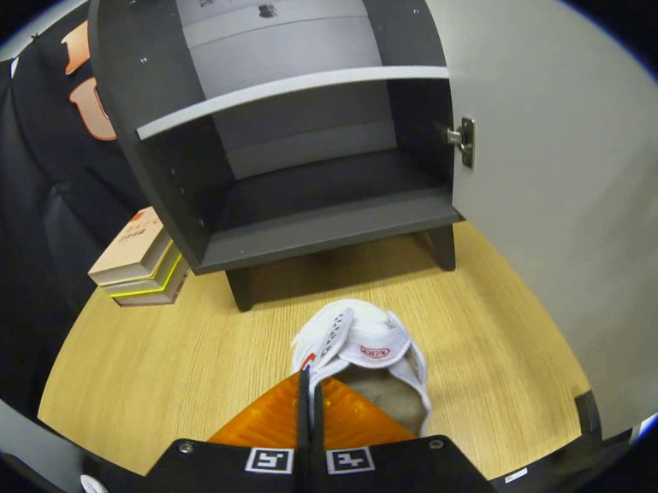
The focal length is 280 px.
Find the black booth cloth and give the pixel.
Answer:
(5,224)

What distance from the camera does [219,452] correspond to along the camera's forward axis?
58 mm

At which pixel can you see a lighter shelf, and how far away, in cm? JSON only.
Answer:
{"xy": [287, 88], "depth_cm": 22.0}

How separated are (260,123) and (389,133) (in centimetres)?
25.3

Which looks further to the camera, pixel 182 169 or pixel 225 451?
pixel 182 169

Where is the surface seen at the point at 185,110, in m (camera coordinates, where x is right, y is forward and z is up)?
(-0.137, 0.218, 0.156)

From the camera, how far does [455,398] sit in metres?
0.22

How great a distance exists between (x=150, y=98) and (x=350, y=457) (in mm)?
390

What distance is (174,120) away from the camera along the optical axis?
222mm

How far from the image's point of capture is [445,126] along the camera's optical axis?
0.952 feet

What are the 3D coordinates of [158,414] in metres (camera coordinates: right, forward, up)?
(-0.211, 0.241, -0.242)

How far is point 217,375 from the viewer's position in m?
0.29

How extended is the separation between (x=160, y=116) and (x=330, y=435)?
14.81 inches

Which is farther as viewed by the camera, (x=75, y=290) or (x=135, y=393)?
(x=75, y=290)

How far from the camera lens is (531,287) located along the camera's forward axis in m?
0.20

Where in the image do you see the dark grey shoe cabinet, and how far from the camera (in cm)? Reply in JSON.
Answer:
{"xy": [322, 232], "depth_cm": 31.6}

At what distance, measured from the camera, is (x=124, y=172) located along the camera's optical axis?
663 mm

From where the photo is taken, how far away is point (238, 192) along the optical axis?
47.1 cm

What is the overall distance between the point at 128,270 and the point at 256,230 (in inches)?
9.73

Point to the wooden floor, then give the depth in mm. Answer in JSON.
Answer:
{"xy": [159, 369], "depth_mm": 306}

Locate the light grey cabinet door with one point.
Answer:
[570,198]

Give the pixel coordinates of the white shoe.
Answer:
[369,343]

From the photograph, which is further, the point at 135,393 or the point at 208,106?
the point at 135,393
